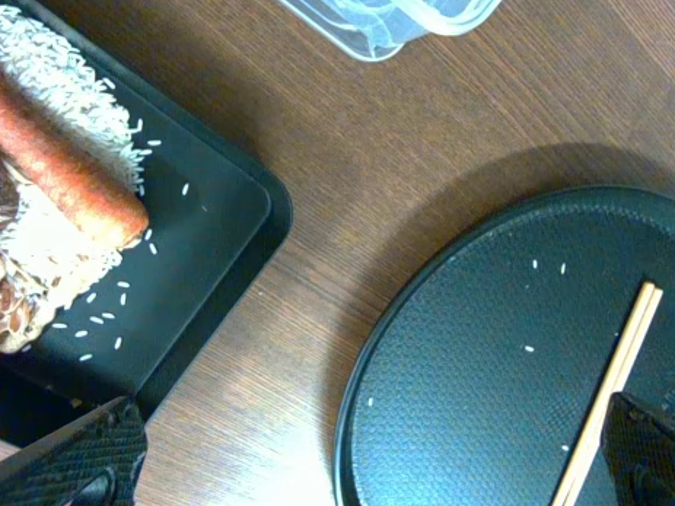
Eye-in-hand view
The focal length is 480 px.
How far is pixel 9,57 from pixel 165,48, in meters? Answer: They're about 0.070m apart.
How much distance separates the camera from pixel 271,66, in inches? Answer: Its depth is about 10.7in.
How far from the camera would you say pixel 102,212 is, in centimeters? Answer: That's 23.8cm.
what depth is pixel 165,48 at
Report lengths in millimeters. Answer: About 260mm.
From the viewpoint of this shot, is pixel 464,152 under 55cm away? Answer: yes
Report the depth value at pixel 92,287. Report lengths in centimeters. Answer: Depth: 27.8cm.
